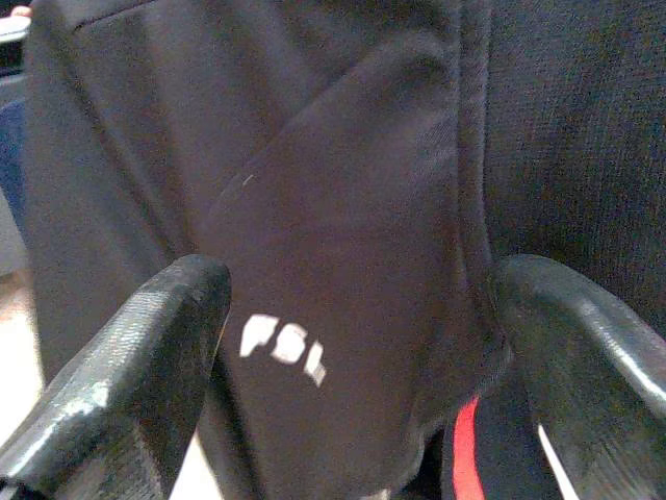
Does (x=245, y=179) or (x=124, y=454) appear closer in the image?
(x=124, y=454)

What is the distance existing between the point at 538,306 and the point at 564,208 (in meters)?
0.032

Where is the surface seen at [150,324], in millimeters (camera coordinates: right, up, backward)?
(-29, -11, -66)

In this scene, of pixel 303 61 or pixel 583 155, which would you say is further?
pixel 303 61

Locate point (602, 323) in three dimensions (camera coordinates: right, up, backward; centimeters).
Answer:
(4.3, -1.1, -6.7)

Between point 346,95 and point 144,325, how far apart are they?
3.31 inches

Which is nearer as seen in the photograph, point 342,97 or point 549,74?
point 549,74

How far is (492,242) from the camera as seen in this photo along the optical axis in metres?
0.112

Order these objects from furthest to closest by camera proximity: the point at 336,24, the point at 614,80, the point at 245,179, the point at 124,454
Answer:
1. the point at 245,179
2. the point at 336,24
3. the point at 614,80
4. the point at 124,454

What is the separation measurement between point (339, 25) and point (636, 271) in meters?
0.093

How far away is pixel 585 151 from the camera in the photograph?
92 millimetres

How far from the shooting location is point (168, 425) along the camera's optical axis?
6.6cm

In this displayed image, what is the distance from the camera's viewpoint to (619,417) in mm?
61

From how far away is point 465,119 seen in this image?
10.3 cm

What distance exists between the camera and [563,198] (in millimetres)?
98

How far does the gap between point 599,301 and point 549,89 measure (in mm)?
48

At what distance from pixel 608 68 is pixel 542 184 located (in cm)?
2.7

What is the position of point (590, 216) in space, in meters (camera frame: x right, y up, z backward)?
(0.059, 0.008, -0.096)

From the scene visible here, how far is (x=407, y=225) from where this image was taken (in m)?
0.124

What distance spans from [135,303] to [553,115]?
0.308ft

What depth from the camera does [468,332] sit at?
4.62 inches

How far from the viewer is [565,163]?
9.5 centimetres

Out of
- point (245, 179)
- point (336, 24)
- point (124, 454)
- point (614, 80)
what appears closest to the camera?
point (124, 454)
